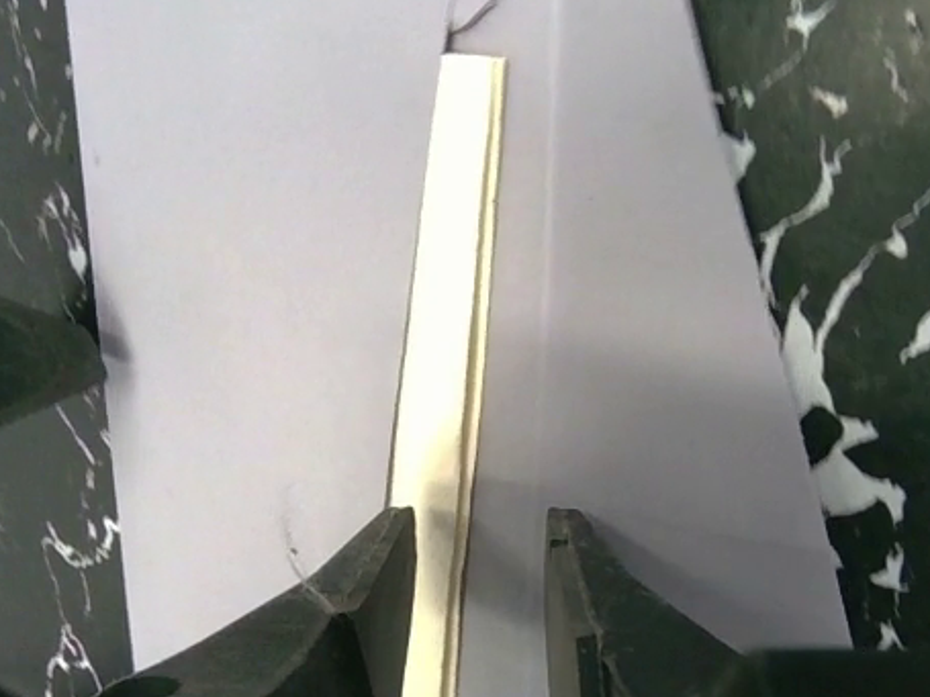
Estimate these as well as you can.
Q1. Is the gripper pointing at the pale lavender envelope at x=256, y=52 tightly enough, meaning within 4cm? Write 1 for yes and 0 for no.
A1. 0

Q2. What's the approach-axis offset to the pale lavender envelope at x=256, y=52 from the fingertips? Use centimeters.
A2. about 7cm

